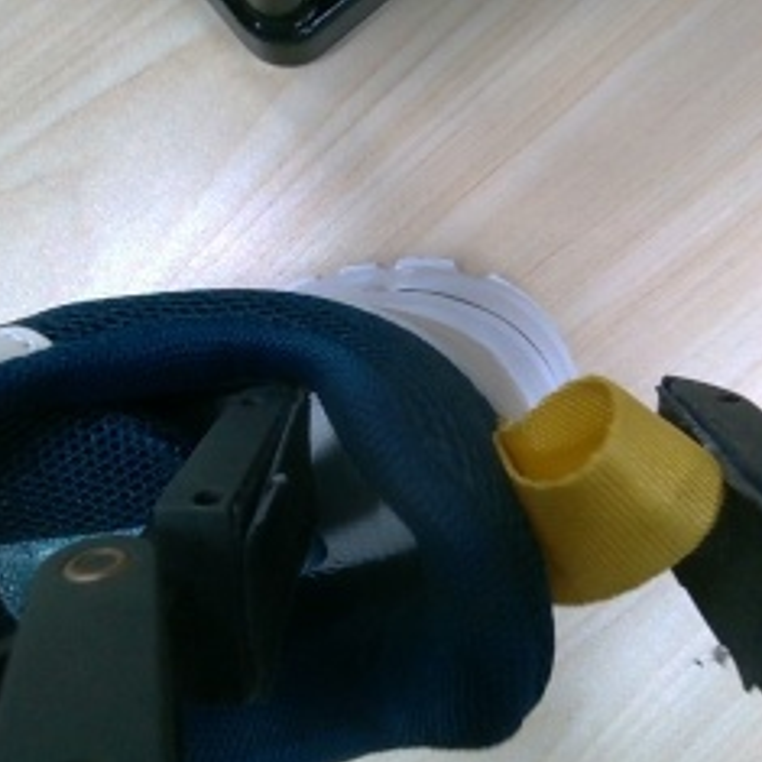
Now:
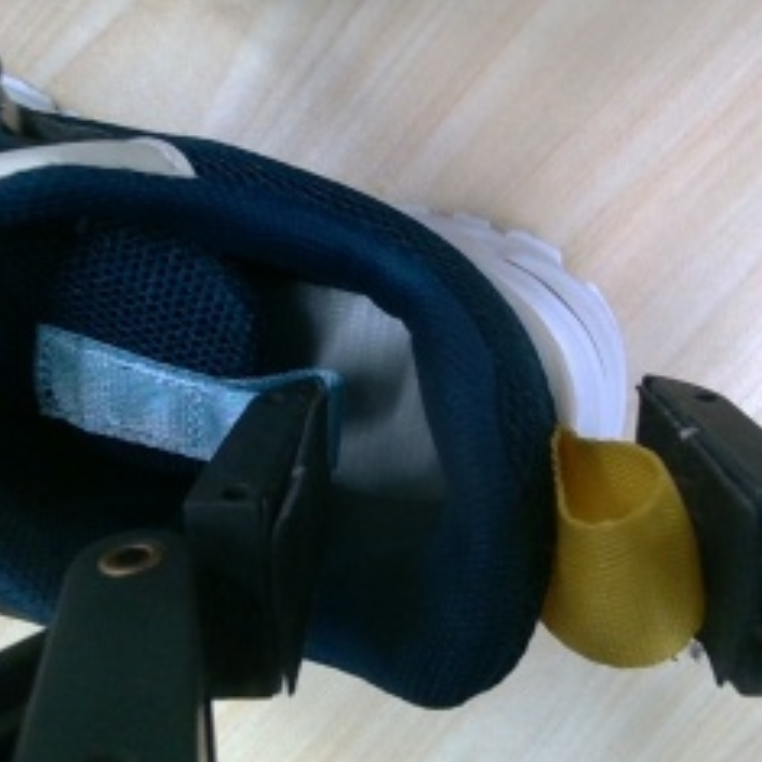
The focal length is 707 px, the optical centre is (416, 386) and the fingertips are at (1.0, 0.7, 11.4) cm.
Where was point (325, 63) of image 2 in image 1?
[344, 141]
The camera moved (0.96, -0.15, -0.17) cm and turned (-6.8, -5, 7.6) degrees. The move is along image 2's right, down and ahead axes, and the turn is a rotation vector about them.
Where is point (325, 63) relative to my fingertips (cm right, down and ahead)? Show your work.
In image 1: (344, 141)
Lens distortion: small
Corrected for the turn = (344, 141) rotated by (6.8, 5, -7.6) degrees = (365, 53)
Shift in x = 365 - 325 = 40 px
Pixels from centre = 365 - 416 = -51 px
Depth = (focal length * move right - pixels from centre * move ahead) / shift = (707 * 0.96 - (-51) * (-0.17)) / 40 = (678.72 - 8.67) / 40 = 670.05 / 40 = 16.8 cm
Right of the camera = (x - centre x) * depth / focal length = (325 - 416) * 16.8 / 707 = -2.2 cm
Down from the camera = (y - centre y) * depth / focal length = (63 - 386) * 16.8 / 707 = -7.7 cm
Offset = (right, down, depth) - fingertips = (-2.2, -7.7, 16.8) - (1.0, 0.7, 11.4) = (-3.2, -8.4, 5.4) cm
Between the fingers? no
